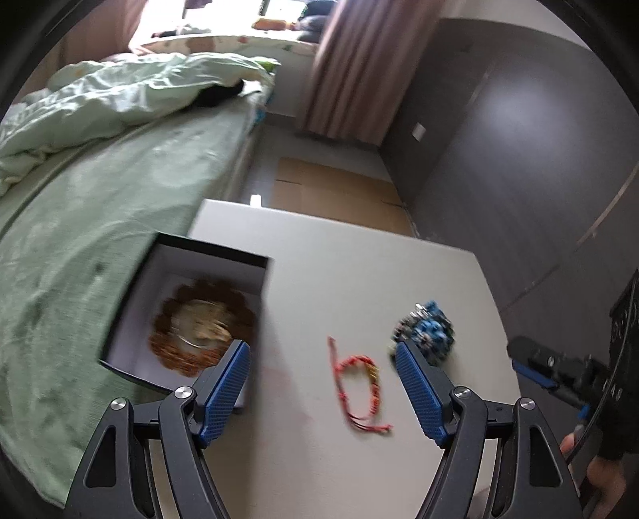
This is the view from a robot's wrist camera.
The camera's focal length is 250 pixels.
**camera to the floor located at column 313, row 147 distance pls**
134.1 centimeters.

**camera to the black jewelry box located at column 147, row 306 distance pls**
16.7 centimeters.

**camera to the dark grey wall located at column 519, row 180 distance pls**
53.6 centimeters.

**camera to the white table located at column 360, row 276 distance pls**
27.6 centimeters.

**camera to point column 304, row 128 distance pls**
135.2 centimeters.

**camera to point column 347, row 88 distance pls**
109.7 centimeters.

